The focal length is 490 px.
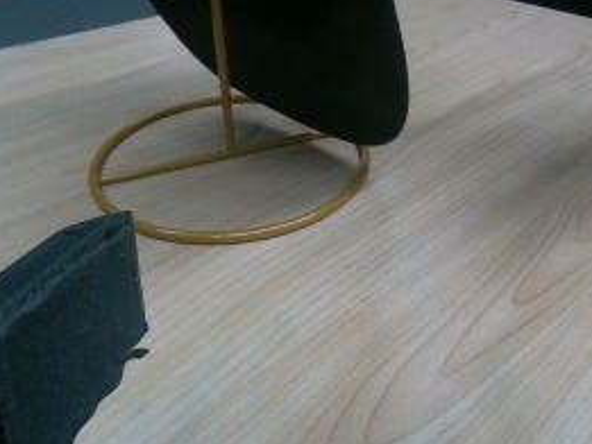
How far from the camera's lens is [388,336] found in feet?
0.615

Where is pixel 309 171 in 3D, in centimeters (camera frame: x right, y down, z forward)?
(0.8, -2.9, 28.1)

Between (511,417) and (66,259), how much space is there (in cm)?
14.6

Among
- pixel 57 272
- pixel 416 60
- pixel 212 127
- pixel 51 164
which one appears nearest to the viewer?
pixel 57 272

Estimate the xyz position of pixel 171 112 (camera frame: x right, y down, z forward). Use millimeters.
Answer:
(-85, -75, 343)

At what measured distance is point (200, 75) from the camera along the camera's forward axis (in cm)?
39.9

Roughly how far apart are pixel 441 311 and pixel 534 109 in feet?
0.703

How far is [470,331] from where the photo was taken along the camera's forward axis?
18.7 centimetres

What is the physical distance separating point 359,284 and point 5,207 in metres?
0.189

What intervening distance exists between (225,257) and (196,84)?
0.673 ft

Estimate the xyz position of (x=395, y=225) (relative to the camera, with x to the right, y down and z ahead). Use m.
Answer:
(0.050, 0.002, 0.240)

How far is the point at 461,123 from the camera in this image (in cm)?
32.2

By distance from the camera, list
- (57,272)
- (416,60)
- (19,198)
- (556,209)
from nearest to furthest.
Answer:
(57,272), (556,209), (19,198), (416,60)

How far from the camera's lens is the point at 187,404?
0.169 meters

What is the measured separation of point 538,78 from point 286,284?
0.297 m

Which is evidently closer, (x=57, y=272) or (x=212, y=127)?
(x=57, y=272)

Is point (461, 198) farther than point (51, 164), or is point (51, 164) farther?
point (51, 164)

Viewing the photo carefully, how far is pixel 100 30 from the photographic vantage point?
0.498 meters

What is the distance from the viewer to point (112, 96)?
14.74 inches

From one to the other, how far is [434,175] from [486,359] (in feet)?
0.407

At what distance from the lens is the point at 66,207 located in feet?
0.863

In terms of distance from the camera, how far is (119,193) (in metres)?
0.270

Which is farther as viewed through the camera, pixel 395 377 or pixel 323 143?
pixel 323 143
